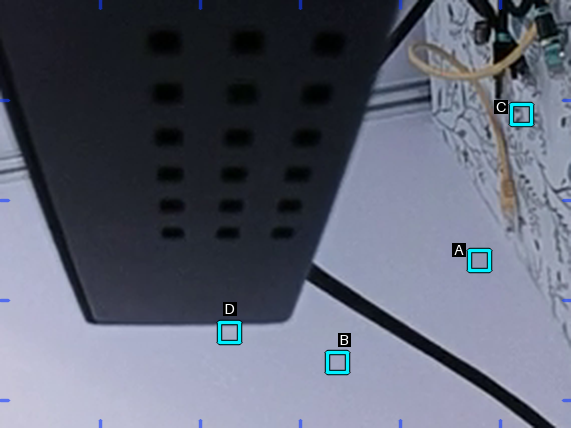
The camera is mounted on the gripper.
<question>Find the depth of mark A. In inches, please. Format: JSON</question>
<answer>{"answer_in": 22.6}</answer>
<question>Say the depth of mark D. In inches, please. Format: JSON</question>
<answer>{"answer_in": 21.5}</answer>
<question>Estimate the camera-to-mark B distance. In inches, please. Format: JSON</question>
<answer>{"answer_in": 19.7}</answer>
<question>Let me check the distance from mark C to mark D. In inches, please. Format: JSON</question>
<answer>{"answer_in": 11.2}</answer>
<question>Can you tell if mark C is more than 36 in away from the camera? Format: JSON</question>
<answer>{"answer": false}</answer>
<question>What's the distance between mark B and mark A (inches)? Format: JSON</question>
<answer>{"answer_in": 6.4}</answer>
